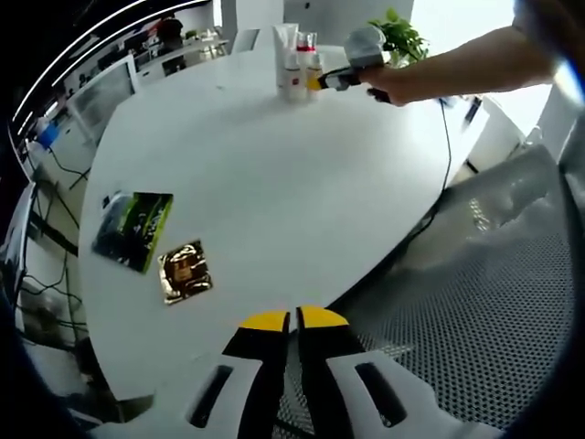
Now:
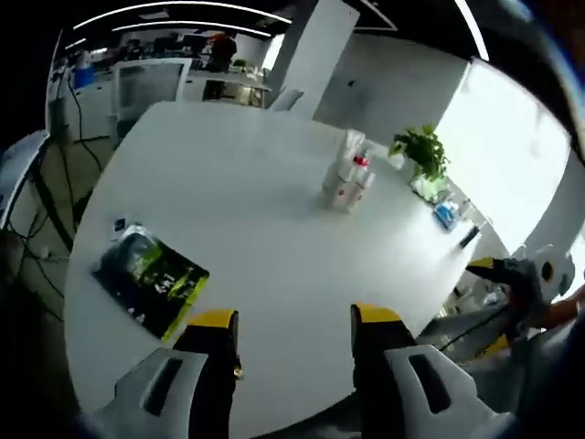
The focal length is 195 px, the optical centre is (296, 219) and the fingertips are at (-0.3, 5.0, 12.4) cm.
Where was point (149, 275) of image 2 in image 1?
[129, 222]
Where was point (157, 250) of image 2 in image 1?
[133, 199]
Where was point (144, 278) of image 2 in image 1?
[126, 227]
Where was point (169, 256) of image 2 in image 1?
[143, 199]
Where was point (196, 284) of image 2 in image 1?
[164, 209]
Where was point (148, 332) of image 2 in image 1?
[133, 270]
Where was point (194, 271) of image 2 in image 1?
[161, 200]
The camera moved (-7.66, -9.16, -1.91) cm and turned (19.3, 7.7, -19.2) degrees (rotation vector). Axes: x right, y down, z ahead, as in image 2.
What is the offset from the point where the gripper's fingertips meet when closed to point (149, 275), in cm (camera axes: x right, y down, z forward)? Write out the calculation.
Same point in image 1: (129, 222)
Lens distortion: too large to triangulate
Estimated depth ≈ 19.3 cm
Right of the camera ≈ -19.2 cm
Down from the camera ≈ 7.4 cm
Offset = (right, down, depth) - fingertips = (-19.2, 7.4, 19.3) - (-0.3, 5.0, 12.4) = (-18.9, 2.4, 6.9) cm
If I closed now, would that point be between the fingertips? no
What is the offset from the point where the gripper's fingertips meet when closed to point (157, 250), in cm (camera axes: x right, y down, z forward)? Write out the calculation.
Same point in image 1: (133, 199)
Lens distortion: too large to triangulate
Estimated depth ≈ 22.2 cm
Right of the camera ≈ -19.7 cm
Down from the camera ≈ 4.4 cm
Offset = (right, down, depth) - fingertips = (-19.7, 4.4, 22.2) - (-0.3, 5.0, 12.4) = (-19.4, -0.6, 9.8) cm
If I closed now, would that point be between the fingertips? no
